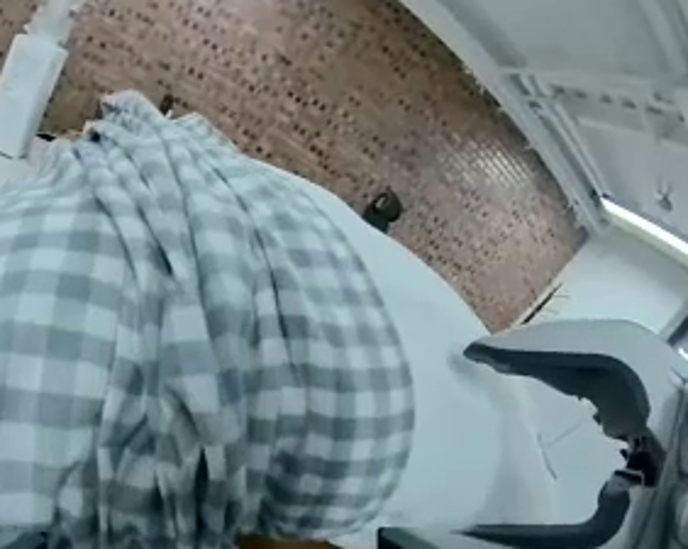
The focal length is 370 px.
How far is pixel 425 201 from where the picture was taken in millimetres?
3532

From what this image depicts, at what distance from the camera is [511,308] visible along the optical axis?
453.2 cm

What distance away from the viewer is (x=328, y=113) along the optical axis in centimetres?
290.8

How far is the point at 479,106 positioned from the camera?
3.33m

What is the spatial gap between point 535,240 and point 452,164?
4.818ft

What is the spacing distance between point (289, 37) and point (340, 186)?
1.20 meters

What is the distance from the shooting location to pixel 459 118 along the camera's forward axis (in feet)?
10.89

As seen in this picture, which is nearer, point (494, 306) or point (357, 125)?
point (357, 125)

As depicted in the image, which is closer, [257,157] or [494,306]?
[257,157]

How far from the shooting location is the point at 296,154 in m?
2.94

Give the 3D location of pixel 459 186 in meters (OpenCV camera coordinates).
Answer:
(1.072, -0.810, 3.597)

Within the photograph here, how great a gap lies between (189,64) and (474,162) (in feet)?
8.28

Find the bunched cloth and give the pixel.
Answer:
(167, 362)

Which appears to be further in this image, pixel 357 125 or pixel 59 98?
pixel 357 125

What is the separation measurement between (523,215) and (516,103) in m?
1.16

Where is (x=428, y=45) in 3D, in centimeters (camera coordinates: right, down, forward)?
(74.8, -182.8, 296.4)

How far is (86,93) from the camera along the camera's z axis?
7.131 feet

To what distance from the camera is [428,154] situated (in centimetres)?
335.3
